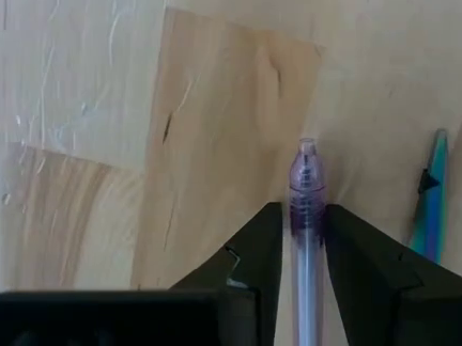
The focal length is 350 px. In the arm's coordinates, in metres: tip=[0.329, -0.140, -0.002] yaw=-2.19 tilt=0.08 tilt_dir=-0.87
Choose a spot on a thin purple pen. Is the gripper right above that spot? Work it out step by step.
Thin purple pen: at (306, 176)
Where the gripper would land: (304, 217)
Error right in the picture ≈ 0.000 m
Error up in the picture ≈ 0.015 m
Picture right, in the arm's axes = (cos(yaw), sin(yaw)) = (cos(-2.19), sin(-2.19)) = (-0.580, -0.814)
Picture up, in the arm's axes = (-sin(yaw), cos(yaw)) = (0.814, -0.580)
Move = error right * picture right + error up * picture up = 0.000 * (-0.580, -0.814) + 0.015 * (0.814, -0.580) = (0.012, -0.009) m
Goal = tip + move = (0.329, -0.140) + (0.012, -0.009) = (0.341, -0.149) m
Length of the move = sqrt(0.012^2 + (-0.009)^2) = 0.015 m
Lined up (within 0.02 m)? 0.015 < 0.02, so yes
